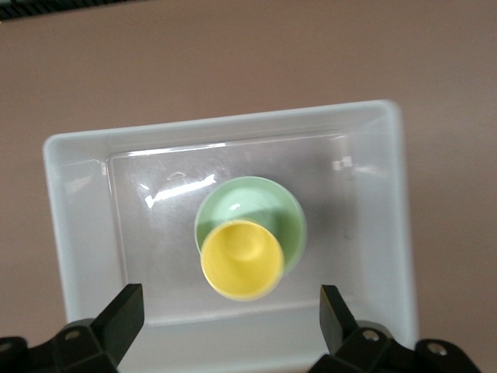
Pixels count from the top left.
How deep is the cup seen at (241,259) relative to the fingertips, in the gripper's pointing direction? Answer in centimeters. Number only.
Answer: 17.5
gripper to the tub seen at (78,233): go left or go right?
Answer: left
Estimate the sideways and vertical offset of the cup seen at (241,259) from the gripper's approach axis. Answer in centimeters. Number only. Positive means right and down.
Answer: [-0.1, 3.2]
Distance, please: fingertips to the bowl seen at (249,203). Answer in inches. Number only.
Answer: 8.4
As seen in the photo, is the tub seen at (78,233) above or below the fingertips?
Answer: above
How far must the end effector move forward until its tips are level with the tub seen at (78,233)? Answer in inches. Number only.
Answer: 5.7
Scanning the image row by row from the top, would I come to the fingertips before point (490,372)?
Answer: yes
